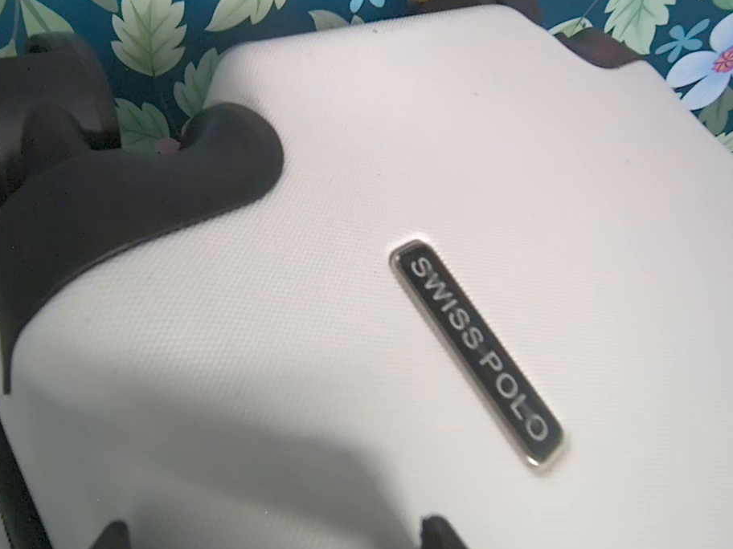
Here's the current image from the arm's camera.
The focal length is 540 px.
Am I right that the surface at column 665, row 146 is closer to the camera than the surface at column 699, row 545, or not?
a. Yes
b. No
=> b
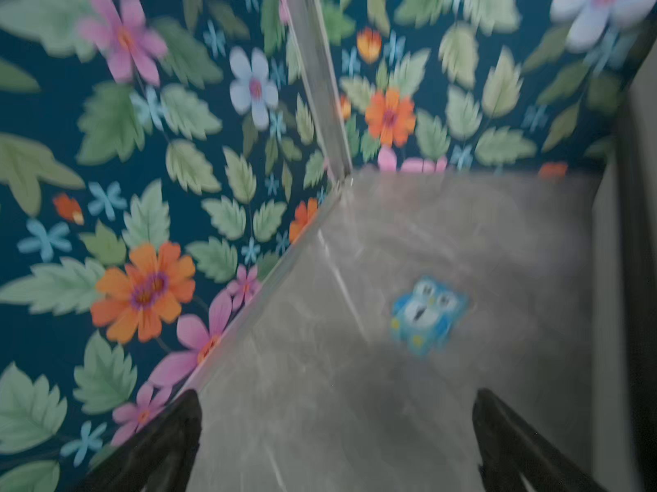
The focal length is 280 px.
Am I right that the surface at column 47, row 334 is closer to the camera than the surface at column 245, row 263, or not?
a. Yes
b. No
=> a
